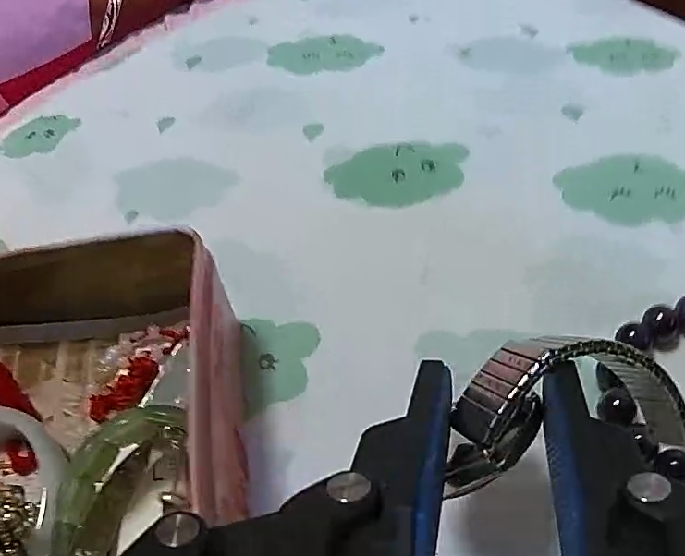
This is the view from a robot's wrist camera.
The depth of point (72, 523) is 0.150 meters.
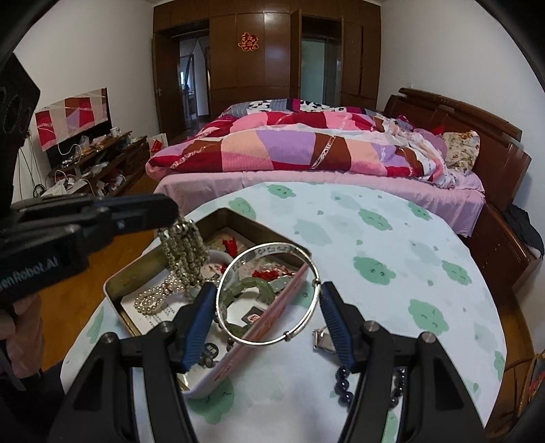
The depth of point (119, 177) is 1.603 meters.
